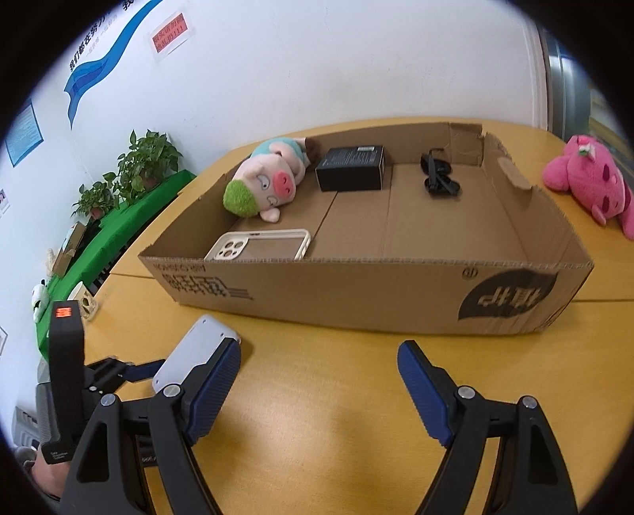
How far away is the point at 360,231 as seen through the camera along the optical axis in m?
0.287

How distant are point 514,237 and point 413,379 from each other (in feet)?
0.786

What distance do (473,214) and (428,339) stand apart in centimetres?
18.4

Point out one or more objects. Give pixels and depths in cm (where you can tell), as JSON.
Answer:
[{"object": "phone case", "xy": [258, 246], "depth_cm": 32.1}, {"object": "pink plush", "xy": [586, 182]}]

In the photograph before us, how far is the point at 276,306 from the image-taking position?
20.9 centimetres

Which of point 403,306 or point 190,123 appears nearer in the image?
point 403,306

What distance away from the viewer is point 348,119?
77.1cm

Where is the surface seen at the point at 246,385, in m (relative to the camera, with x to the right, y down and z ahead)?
(-0.064, 0.098, 0.193)

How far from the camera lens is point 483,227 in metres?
0.237

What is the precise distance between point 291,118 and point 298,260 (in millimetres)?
905

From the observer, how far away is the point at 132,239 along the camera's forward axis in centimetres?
88.3

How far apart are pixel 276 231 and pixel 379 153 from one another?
20.7 cm

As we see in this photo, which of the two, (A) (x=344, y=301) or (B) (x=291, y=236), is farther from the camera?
(B) (x=291, y=236)

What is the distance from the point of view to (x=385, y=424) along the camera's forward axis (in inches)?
5.69

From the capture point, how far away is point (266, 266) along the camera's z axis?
16.7 centimetres

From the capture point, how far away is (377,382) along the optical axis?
0.169 meters

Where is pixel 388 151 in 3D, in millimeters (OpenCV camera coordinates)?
(125, -221, 386)

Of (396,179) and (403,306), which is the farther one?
(396,179)
